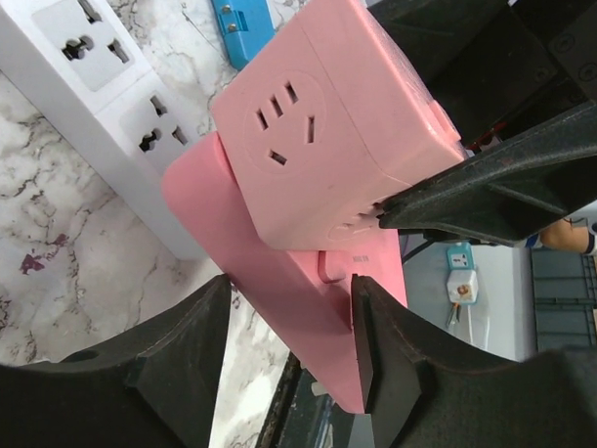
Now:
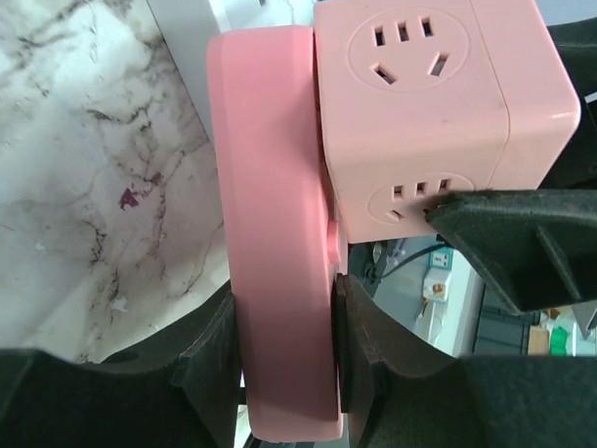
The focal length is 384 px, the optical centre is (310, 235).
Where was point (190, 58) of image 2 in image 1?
[67, 126]
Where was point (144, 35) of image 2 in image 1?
[17, 117]
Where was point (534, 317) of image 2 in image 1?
[595, 299]
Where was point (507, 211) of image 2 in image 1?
moved
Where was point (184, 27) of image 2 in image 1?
[50, 101]
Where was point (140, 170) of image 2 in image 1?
[39, 236]
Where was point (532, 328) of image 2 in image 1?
[595, 311]
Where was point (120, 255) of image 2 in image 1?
[32, 317]
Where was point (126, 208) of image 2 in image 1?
[30, 273]
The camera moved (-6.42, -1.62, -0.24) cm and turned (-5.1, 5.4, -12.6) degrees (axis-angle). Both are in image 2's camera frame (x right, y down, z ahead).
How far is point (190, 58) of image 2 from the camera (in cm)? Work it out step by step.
Same point in image 1: (67, 126)
Lens distortion: small
With the camera's turn undone = (67, 126) rotated by (5.1, -5.4, 12.6) degrees = (40, 19)
Disparity in x = 40 − 190 = -150 px
Pixels from centre = 40 − 310 = -270 px
Depth = (focal length × move right − pixels from centre × move ahead) ÷ disparity = (384 × (-6.42) − (-270) × (-0.24)) ÷ (-150) = (-2465.28 − 64.8) ÷ (-150) = -2530.08 ÷ (-150) = 16.9 cm
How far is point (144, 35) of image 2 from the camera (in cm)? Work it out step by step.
Same point in image 1: (17, 117)
Lens distortion: small
With the camera's turn undone = (17, 117) rotated by (5.1, -5.4, 12.6) degrees = (-17, -7)
Disparity in x = -17 − 144 = -161 px
Pixels from centre = -17 − 310 = -327 px
Depth = (focal length × move right − pixels from centre × move ahead) ÷ disparity = (384 × (-6.42) − (-327) × (-0.24)) ÷ (-161) = (-2465.28 − 78.48) ÷ (-161) = -2543.76 ÷ (-161) = 15.8 cm
